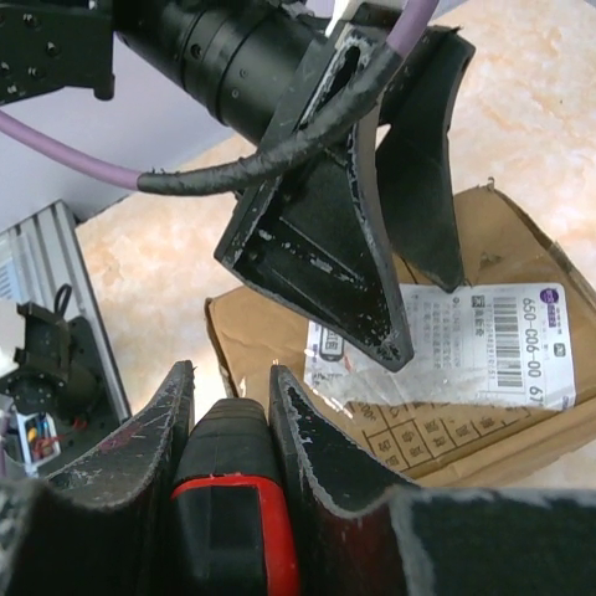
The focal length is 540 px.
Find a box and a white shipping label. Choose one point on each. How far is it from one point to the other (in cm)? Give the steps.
Box: pixel (452, 443), depth: about 25.1 cm
White shipping label: pixel (488, 329), depth: about 27.0 cm
Gap in the image plane: about 5.8 cm
Depth gap = 27.0 - 25.1 = 1.9 cm
Straight-line distance = sqrt(gap in the image plane^2 + depth gap^2) = sqrt(5.8^2 + 1.9^2) = 6.1 cm
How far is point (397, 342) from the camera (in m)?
0.210
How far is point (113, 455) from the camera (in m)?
0.085
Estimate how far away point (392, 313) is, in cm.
20.5
